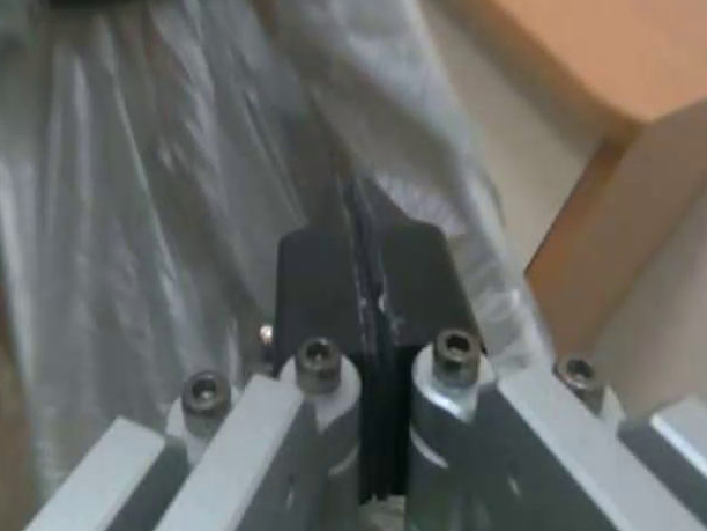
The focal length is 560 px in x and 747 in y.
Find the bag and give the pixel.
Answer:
[208,103]

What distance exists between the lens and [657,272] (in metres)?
0.66

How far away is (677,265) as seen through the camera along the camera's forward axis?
63.9 cm

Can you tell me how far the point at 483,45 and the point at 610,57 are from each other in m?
0.07

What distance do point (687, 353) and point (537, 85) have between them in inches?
17.17

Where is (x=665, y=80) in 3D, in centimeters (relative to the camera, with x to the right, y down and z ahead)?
(19.2, -8.6, 35.7)

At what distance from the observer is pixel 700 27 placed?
1.527 ft

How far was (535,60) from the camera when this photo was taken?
0.32 metres

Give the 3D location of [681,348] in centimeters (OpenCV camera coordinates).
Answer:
(36.2, 6.8, 66.1)

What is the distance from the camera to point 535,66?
0.33 m

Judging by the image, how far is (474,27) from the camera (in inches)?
14.30

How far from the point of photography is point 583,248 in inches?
14.99

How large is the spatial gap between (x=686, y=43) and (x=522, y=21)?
175 mm

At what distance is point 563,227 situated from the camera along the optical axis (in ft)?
1.14
